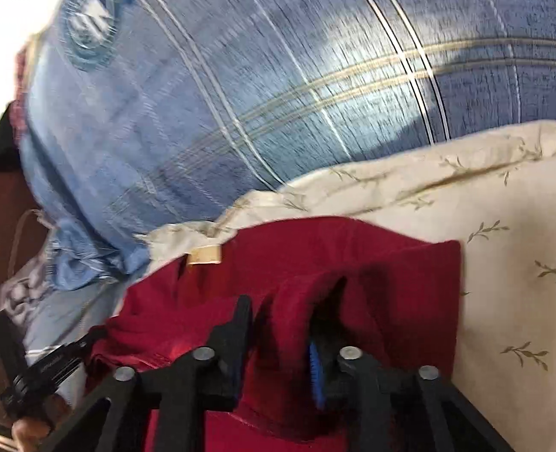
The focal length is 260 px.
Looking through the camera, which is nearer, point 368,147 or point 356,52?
point 356,52

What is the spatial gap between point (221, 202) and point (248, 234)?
7.9 centimetres

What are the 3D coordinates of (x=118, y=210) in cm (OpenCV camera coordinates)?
(-24.8, -2.6, 35.8)

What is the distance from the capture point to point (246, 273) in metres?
0.21

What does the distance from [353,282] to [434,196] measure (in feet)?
0.30

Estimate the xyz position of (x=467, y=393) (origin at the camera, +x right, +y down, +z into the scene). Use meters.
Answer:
(0.088, 0.076, 0.079)

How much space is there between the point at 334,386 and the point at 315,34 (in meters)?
0.20

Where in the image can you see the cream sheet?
(524, 284)

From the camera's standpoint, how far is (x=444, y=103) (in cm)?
14.7

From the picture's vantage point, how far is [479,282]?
10.6cm

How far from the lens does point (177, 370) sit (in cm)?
6.7

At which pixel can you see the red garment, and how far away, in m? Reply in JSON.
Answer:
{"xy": [395, 284], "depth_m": 0.121}

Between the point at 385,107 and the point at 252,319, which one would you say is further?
the point at 385,107

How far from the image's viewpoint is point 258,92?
0.631ft

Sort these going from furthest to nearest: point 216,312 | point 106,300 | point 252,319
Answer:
point 106,300 → point 216,312 → point 252,319

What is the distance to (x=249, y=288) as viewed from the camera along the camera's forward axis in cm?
19.5

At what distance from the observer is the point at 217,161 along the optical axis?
0.25 m

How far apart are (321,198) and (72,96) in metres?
0.37

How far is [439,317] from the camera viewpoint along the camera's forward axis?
4.08 inches
